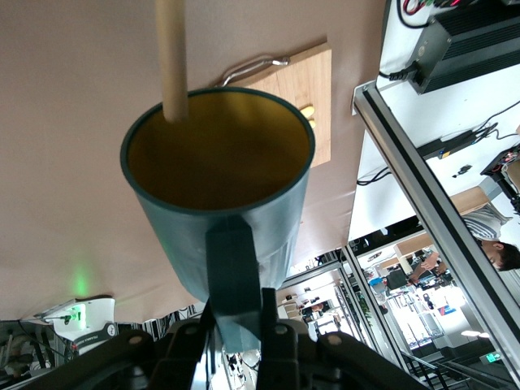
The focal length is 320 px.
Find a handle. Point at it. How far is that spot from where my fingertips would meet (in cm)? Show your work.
Where the fingertips would meet: pixel (242, 317), depth ≈ 16.4 cm
Handle: pixel (239, 71), depth ≈ 43.8 cm
Ahead = object depth − fingertip depth = 43.8 − 16.4 = 27.4 cm
Right of the fingertips ≈ -2.2 cm
Down from the fingertips ≈ -24.0 cm
Straight-line distance = √(ahead² + right² + down²) = √(27.4² + (-2.2)² + (-24.0)²) = 36.5 cm
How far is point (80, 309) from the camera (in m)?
1.041
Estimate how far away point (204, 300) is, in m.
0.167
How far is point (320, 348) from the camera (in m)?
0.108
